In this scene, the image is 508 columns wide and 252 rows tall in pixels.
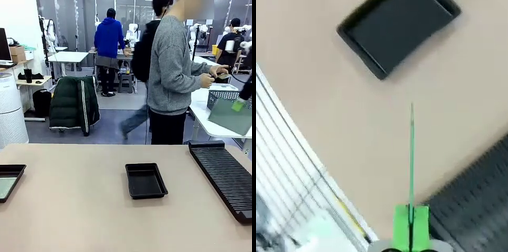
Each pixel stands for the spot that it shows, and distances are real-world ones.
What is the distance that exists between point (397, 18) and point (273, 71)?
285 mm

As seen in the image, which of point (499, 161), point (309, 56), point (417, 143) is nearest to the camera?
point (499, 161)

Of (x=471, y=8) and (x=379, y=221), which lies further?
(x=379, y=221)

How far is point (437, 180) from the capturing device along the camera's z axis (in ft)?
1.66

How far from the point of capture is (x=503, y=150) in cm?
45.5

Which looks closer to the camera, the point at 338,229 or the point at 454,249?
the point at 454,249

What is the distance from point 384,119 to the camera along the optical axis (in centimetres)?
52.6

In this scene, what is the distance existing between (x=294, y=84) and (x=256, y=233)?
48.9 cm

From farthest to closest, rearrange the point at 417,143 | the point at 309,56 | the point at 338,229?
the point at 338,229
the point at 309,56
the point at 417,143

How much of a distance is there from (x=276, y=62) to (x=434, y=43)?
0.33 metres

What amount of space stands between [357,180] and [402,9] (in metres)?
0.34

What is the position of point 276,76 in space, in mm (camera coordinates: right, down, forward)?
(-226, -107, 579)

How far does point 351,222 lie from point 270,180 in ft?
0.86

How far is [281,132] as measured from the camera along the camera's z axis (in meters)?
0.73

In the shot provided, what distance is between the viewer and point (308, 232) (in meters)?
0.70

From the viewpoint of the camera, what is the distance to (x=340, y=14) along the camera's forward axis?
0.54 meters

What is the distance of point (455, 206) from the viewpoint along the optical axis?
47.6 cm

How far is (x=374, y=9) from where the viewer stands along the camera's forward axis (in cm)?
52.2

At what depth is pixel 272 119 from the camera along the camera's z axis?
741 mm

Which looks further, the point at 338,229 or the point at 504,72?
the point at 338,229

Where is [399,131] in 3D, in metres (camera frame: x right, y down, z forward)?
(0.032, 0.010, 0.520)

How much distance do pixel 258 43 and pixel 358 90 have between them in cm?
27.4

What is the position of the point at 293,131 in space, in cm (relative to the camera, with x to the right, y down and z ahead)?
(-23.1, 1.2, 72.3)
